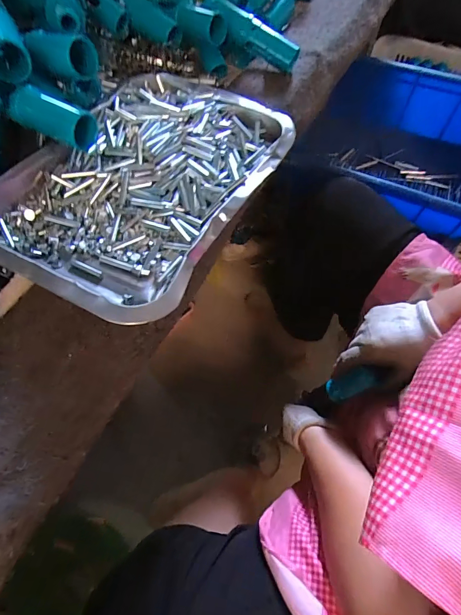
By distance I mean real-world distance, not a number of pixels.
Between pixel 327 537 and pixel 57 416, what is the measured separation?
0.874 feet

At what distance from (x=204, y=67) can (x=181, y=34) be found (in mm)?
40

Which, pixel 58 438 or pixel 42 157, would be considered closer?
pixel 58 438

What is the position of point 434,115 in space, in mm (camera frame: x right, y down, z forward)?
(433, -409, 736)

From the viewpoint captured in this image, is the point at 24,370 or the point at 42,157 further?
the point at 42,157

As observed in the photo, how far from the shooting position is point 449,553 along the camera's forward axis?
0.155m

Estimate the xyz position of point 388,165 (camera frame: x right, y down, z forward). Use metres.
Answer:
(0.355, -0.318, 0.777)

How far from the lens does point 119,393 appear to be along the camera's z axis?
260 mm

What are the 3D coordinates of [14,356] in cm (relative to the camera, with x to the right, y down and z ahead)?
(-14.4, 3.3, 23.1)

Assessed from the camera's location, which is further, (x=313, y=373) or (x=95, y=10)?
(x=313, y=373)

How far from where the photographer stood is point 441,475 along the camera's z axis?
0.181 metres

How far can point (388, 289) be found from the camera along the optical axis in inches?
17.64

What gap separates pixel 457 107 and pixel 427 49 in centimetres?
57.7

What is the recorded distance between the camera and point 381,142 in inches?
30.96

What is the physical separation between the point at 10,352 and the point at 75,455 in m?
0.082

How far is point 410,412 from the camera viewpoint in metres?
0.221

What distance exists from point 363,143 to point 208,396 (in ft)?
2.256

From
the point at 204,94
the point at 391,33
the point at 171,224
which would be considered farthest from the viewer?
the point at 391,33

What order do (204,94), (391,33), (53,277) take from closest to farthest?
1. (53,277)
2. (204,94)
3. (391,33)

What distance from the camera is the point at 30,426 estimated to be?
0.219m

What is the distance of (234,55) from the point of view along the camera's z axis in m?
0.440

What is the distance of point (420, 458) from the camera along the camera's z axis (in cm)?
19.6
